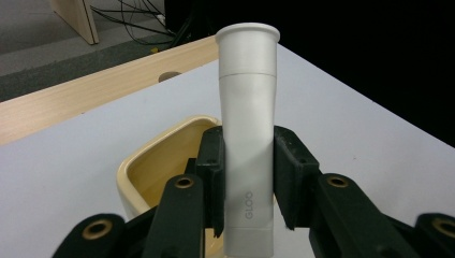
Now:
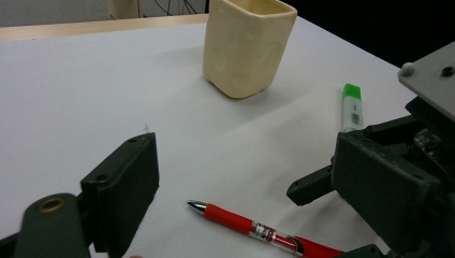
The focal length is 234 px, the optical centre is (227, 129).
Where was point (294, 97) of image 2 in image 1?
[281, 236]
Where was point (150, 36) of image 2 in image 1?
[60, 143]
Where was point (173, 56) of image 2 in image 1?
[94, 188]
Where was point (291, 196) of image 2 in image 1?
out of view
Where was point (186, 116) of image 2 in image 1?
out of view
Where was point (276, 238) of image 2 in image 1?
out of view
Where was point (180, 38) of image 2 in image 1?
[109, 135]
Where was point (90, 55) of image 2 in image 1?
out of view
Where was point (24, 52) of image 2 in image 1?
out of view
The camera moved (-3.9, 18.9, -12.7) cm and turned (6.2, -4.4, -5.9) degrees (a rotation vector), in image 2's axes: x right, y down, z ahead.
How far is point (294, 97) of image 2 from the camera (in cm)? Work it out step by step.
In image 1: (281, 236)
Lens distortion: small
Without the rotation = (281, 236) rotated by (-6.2, 4.4, 5.9) degrees = (291, 277)
Parallax in y = 277 - 97 = 180 px
Pixels from centre = 277 - 129 = 148 px
Depth = (focal length × move down - pixels from centre × move ahead) / parallax = (234 × 18.9 - 148 × (-12.7)) / 180 = (4422.6 - (-1879.6)) / 180 = 6302.2 / 180 = 35.0 cm
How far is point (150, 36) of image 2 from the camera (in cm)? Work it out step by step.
In image 1: (60, 143)
Lens distortion: small
Without the rotation = (60, 143) rotated by (-6.2, 4.4, 5.9) degrees = (83, 152)
Parallax in y = 152 - 36 = 116 px
Pixels from centre = 152 - 129 = 23 px
Depth = (focal length × move down - pixels from centre × move ahead) / parallax = (234 × 18.9 - 23 × (-12.7)) / 116 = (4422.6 - (-292.1)) / 116 = 4714.7 / 116 = 40.6 cm
